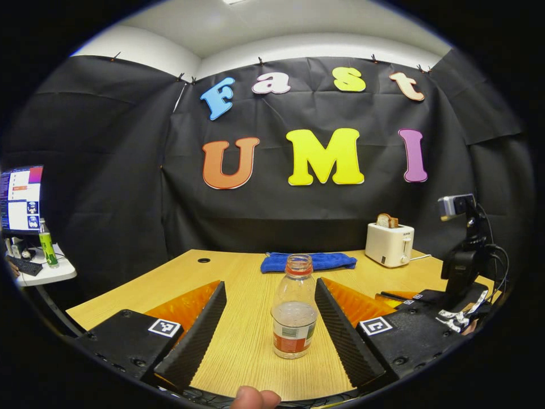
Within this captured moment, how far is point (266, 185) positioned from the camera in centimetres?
75.1

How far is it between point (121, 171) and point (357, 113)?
3.733ft

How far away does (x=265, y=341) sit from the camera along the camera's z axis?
0.226 m

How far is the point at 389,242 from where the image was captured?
0.495 meters

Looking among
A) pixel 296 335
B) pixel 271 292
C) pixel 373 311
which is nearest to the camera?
pixel 373 311

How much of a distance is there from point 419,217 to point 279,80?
110.3 centimetres

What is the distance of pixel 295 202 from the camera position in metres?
0.727

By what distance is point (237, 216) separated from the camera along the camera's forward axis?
2.480ft

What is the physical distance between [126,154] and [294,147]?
780 millimetres

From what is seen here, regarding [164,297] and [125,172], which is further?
[125,172]

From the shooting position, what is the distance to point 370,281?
0.427 meters

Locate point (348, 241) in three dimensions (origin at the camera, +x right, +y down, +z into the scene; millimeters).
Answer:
(324, 178, 706)

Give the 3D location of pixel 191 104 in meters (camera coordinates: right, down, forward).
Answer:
(-0.508, -0.717, 0.893)

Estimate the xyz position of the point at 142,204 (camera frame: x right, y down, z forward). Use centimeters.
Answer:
(-59.8, -0.2, 68.2)

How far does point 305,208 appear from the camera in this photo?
719 mm

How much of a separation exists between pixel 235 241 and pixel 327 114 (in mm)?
795

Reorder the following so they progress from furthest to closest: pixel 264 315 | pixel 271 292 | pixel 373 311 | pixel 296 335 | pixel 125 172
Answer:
pixel 125 172 → pixel 271 292 → pixel 264 315 → pixel 296 335 → pixel 373 311

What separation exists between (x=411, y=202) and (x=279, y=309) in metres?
0.805

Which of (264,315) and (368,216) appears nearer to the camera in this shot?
(264,315)

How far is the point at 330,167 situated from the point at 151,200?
2.745 feet

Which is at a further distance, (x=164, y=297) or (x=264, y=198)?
(x=264, y=198)

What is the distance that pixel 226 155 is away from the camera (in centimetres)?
80.3

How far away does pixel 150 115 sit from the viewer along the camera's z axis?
2.333ft
